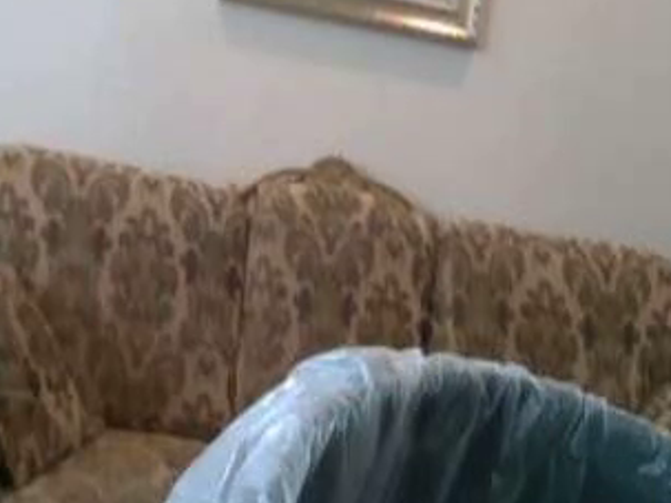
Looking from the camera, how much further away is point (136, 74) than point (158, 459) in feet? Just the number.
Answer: 1.7
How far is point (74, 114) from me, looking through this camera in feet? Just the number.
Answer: 6.8
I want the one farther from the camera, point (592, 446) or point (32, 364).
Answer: point (32, 364)
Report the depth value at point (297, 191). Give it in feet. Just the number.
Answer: 6.6
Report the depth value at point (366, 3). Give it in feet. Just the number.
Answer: 7.4
